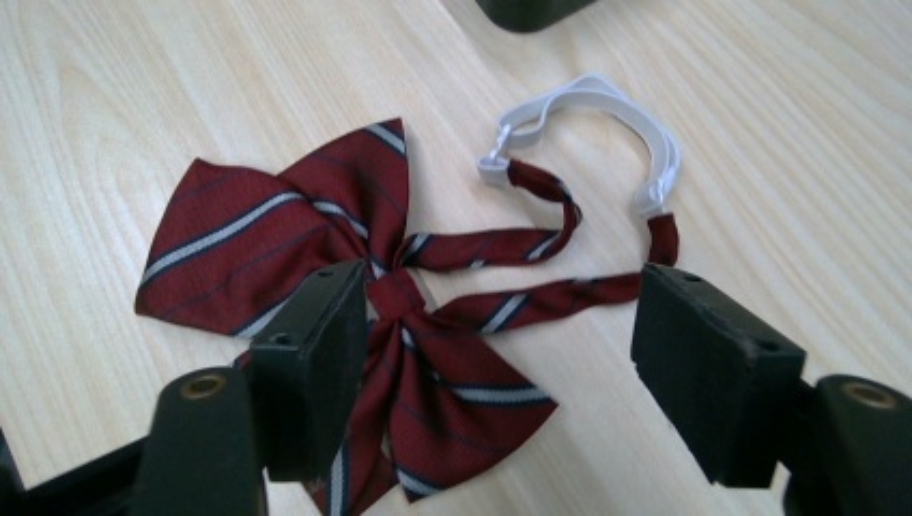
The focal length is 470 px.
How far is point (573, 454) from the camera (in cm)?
15.9
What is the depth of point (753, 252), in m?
0.179
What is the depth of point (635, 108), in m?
0.182
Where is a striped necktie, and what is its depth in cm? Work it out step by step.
Location: (257, 226)
Endpoints: (280, 173), (527, 437)
Size in pixels = √((527 - 280)² + (437 - 173)²) = 362 px
True size ≈ 12.7 cm
Depth = focal length · true size / size in pixels = 470 · 12.7 / 362 = 16.5 cm
